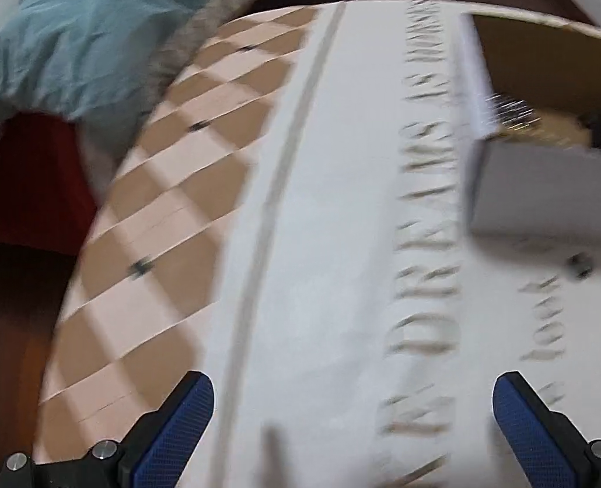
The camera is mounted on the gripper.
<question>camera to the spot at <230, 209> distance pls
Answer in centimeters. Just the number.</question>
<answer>21.2</answer>
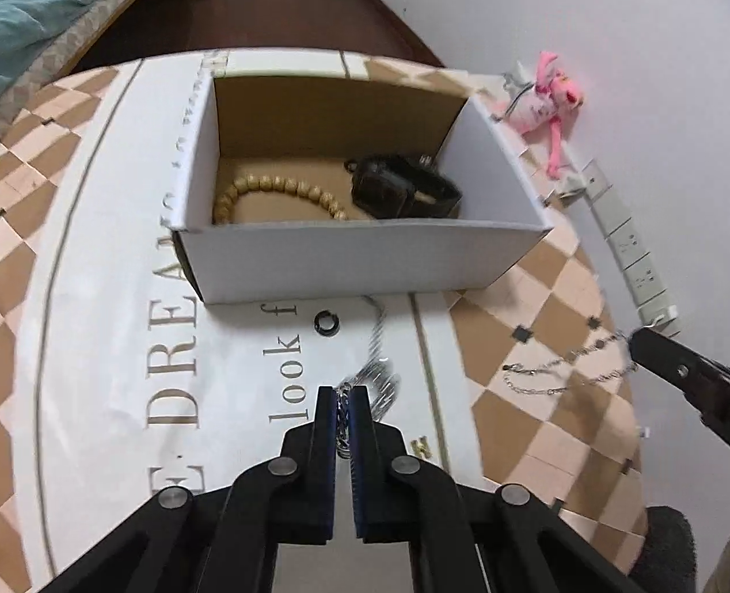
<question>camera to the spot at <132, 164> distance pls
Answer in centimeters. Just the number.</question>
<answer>20.2</answer>
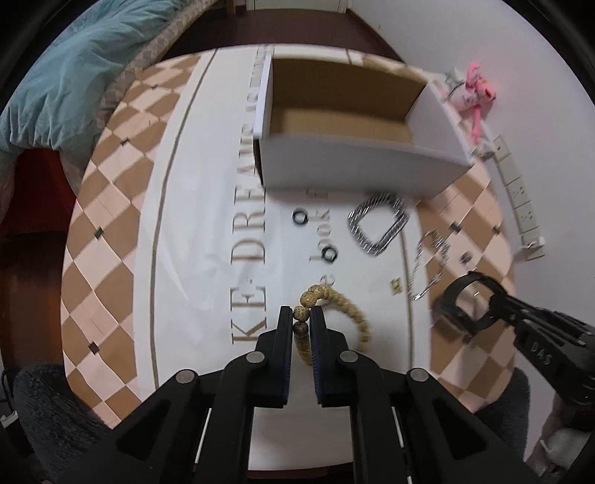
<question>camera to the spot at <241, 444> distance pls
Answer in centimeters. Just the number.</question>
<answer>3.8</answer>
